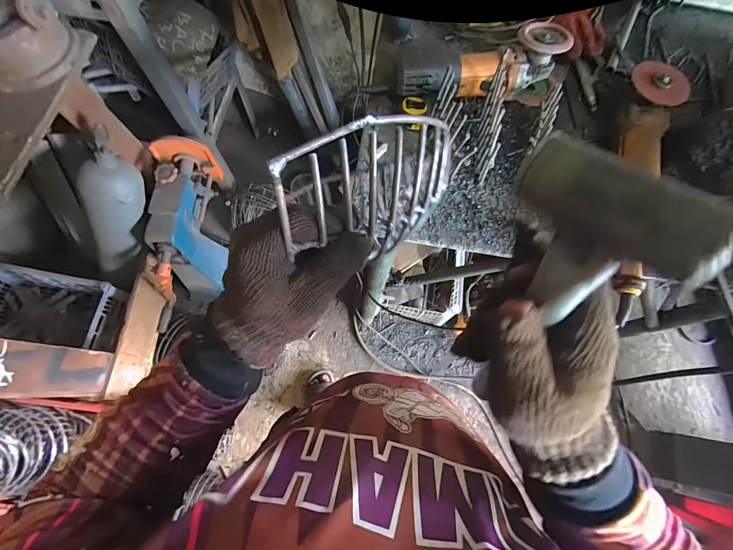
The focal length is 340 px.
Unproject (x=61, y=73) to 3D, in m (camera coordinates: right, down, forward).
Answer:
(-0.667, -0.440, 0.742)

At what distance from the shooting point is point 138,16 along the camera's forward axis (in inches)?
31.73

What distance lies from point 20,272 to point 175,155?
65.9 centimetres

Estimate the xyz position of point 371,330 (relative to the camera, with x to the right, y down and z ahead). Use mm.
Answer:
(22, 221, 1344)

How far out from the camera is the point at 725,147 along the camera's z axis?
486 mm

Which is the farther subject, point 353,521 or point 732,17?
point 732,17

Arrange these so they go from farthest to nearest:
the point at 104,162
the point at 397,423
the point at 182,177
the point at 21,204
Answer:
the point at 21,204 > the point at 182,177 > the point at 104,162 > the point at 397,423

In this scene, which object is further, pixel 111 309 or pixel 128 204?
pixel 111 309

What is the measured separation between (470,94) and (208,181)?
3.040 feet

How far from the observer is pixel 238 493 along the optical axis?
8.42 inches

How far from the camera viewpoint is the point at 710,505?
110.0cm

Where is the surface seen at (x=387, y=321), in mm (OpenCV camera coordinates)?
(84, 184, 1347)

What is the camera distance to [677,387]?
4.222 feet

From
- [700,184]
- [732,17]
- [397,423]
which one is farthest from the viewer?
[732,17]

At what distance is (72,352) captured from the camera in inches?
34.73

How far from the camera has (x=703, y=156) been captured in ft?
1.66

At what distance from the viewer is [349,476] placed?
0.24 meters

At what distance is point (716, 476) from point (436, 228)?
135.8 cm

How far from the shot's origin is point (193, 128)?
3.638ft

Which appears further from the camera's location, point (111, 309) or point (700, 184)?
point (111, 309)

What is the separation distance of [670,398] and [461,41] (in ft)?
4.81

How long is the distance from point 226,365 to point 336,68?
53.16 inches

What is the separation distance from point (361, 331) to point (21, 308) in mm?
1203
